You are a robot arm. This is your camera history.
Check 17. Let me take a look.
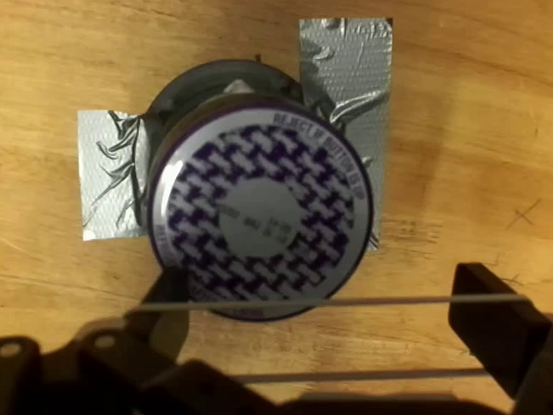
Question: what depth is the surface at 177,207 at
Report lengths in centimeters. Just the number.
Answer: 13.7

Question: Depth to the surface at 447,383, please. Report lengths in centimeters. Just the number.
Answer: 32.1

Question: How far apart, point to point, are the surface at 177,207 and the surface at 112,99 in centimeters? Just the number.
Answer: 14.6

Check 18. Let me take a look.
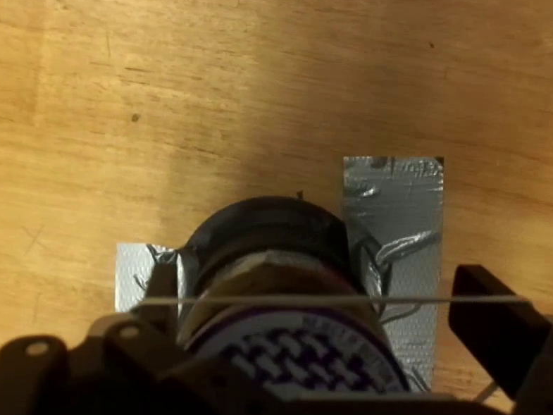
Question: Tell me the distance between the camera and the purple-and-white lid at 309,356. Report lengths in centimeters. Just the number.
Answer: 13.8

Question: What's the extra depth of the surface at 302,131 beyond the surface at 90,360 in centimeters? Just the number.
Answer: 14.8

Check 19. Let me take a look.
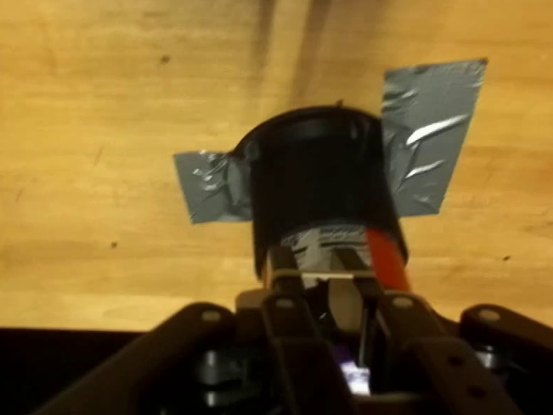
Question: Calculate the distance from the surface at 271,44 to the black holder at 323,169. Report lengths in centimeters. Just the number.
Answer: 6.8

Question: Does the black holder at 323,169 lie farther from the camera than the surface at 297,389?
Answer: Yep

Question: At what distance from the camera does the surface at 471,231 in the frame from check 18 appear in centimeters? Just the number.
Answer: 26.4

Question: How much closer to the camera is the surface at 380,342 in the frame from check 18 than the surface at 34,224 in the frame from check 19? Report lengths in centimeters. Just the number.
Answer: 20.4

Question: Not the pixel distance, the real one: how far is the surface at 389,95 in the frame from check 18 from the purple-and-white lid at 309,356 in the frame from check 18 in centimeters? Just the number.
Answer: 15.6

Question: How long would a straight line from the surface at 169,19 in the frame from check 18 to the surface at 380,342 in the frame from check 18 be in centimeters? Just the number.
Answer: 18.5

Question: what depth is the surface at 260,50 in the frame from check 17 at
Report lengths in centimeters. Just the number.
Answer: 26.4

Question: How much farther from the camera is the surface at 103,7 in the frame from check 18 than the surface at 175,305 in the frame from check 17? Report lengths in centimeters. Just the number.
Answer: 12.3

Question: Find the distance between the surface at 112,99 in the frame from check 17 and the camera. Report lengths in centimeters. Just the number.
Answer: 25.8

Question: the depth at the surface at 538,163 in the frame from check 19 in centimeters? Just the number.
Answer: 32.5

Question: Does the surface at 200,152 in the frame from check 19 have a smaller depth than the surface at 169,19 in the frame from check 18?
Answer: Nope

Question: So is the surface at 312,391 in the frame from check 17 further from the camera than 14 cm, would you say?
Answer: Yep

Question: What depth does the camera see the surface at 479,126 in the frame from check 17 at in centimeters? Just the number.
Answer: 28.8

